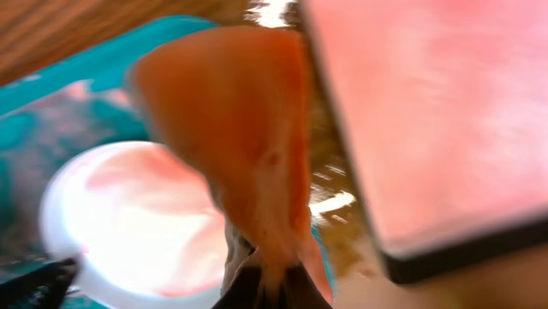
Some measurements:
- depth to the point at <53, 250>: 26.3 centimeters
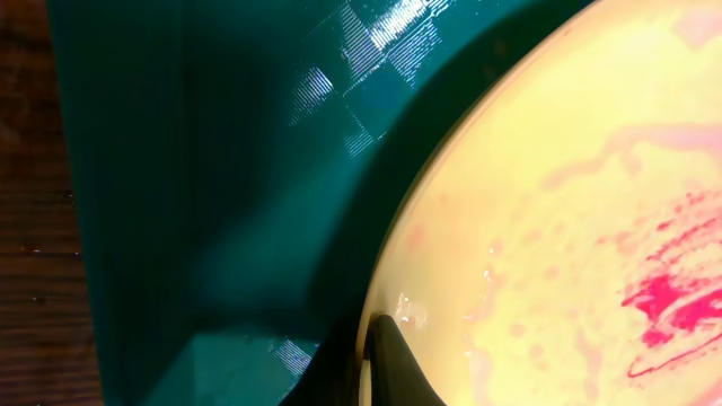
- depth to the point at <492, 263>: 9.6 centimeters
